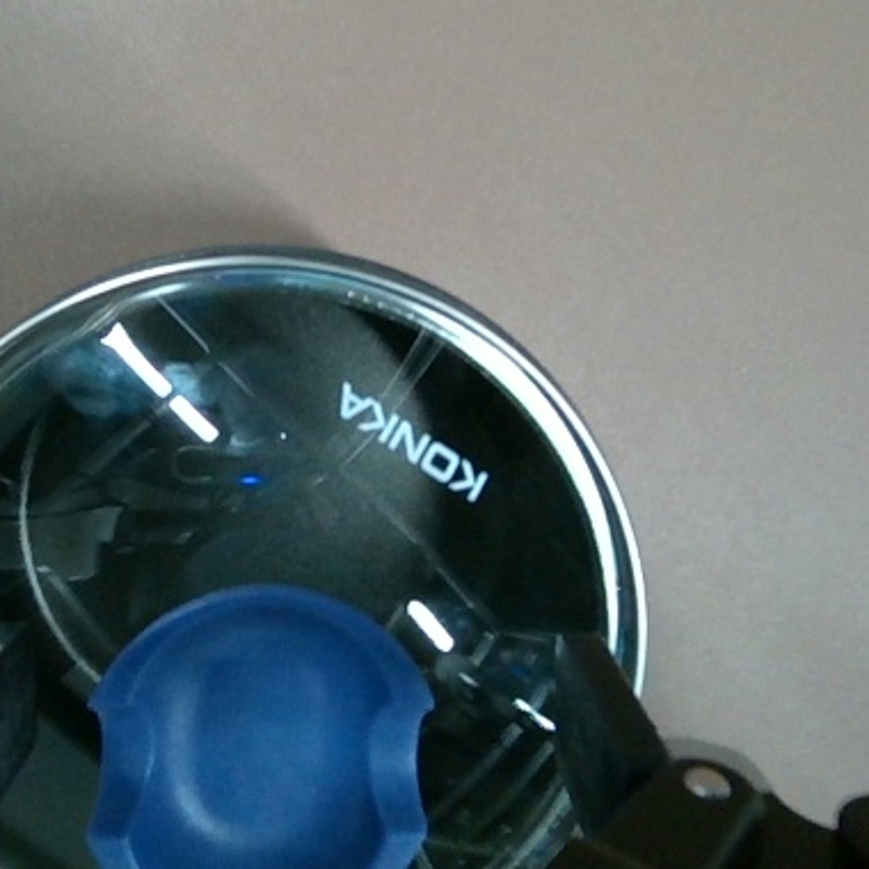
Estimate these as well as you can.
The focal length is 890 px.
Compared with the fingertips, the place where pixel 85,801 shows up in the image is lower.
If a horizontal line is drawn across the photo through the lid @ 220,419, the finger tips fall below it.
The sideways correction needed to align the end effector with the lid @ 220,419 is 0.9 inches to the left.
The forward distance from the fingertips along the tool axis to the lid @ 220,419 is 2.4 inches.
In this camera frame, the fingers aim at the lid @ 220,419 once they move up.
